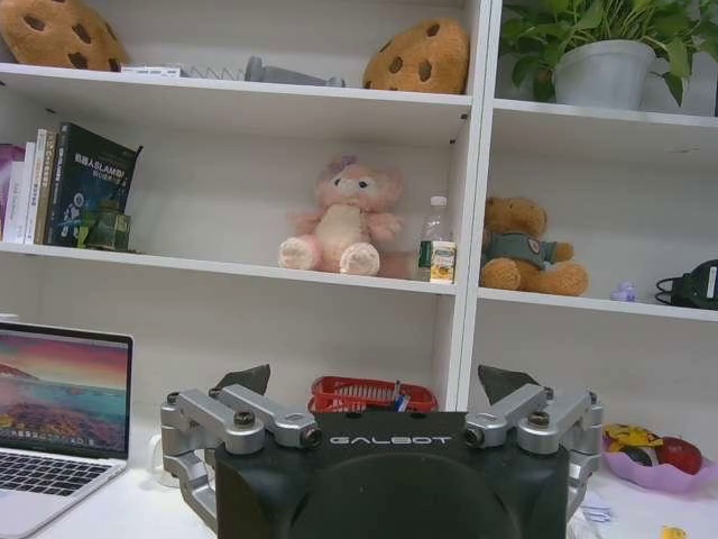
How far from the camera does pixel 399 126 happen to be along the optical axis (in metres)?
0.92

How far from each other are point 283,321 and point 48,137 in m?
0.62

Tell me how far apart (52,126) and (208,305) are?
0.57m

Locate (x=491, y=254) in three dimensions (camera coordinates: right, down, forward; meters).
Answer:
(0.287, -0.039, 0.923)

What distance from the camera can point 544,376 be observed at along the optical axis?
3.275ft

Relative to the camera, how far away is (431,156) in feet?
3.37

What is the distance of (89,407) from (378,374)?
577 millimetres

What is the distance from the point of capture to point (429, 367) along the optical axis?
100.8 cm

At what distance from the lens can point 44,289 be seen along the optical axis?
106.2cm

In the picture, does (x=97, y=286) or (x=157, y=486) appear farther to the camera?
(x=97, y=286)

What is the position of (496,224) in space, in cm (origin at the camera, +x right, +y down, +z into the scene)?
(30.4, -10.5, 94.7)

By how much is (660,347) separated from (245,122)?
1065mm

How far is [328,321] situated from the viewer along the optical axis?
1025mm

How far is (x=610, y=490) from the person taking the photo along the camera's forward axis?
0.79 meters

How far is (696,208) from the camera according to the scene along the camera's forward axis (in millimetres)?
1000

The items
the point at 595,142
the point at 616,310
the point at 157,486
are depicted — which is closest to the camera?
the point at 157,486

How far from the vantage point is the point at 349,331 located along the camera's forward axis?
1021mm

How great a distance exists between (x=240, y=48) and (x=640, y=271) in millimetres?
1080

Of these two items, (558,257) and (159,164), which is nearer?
(558,257)

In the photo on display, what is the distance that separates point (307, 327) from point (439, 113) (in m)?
0.54

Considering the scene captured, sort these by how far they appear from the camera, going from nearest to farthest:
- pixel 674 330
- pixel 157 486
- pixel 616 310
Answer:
pixel 157 486
pixel 616 310
pixel 674 330

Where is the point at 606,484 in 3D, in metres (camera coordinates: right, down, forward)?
(0.471, 0.398, 0.819)

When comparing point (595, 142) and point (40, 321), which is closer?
point (595, 142)
